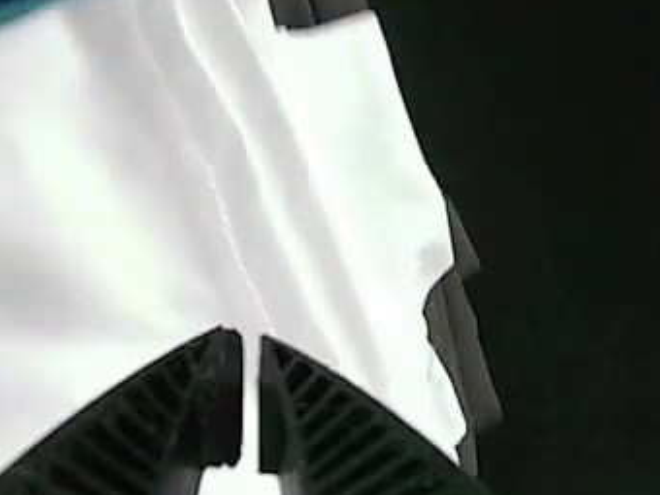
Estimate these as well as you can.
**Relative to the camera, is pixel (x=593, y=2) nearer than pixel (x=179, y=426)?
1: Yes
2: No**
2

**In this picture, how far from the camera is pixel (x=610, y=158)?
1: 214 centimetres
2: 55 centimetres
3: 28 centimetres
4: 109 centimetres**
3

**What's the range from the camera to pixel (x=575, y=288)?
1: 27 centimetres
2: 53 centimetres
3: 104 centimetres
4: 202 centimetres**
1

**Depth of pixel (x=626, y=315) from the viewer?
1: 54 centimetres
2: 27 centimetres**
2

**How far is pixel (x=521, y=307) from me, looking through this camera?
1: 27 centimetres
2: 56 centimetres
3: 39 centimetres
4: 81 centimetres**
1

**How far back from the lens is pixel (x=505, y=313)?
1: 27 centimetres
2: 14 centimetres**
1

